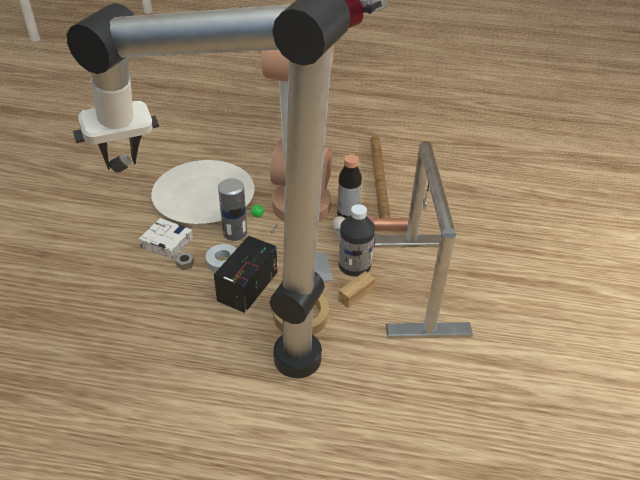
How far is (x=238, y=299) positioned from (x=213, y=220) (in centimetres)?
26.1

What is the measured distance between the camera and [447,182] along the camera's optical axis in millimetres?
1593

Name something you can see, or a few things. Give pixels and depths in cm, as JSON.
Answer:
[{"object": "bottle", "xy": [356, 242], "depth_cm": 129.3}, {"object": "can", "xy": [232, 209], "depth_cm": 136.3}]

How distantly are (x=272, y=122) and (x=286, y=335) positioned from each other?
800mm

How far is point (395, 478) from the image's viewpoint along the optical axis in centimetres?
103.7

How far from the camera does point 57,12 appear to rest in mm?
2233

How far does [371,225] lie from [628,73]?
1185 millimetres

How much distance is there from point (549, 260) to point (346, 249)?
44.0 centimetres

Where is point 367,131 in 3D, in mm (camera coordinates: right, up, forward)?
(124, 284, 1747)

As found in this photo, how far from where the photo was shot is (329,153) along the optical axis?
1419 mm

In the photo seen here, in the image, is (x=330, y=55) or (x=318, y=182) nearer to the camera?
(x=330, y=55)

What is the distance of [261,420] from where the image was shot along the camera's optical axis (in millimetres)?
1108

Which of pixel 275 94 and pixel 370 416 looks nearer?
pixel 370 416

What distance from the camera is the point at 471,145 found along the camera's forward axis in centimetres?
170.9

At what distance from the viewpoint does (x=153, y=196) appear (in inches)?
59.44

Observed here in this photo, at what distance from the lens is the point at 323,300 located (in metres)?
1.27

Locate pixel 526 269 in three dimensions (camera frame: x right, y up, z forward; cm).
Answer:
(42.8, -6.1, 138.2)

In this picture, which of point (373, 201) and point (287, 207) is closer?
point (287, 207)
